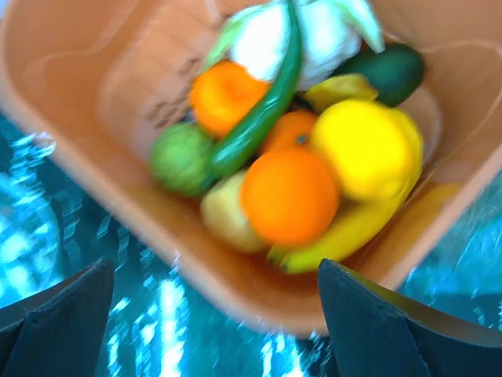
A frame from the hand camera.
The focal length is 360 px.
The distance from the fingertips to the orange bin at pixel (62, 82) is 12 inches.
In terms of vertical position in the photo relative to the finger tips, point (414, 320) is further down.
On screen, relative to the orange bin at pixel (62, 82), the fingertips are lower.
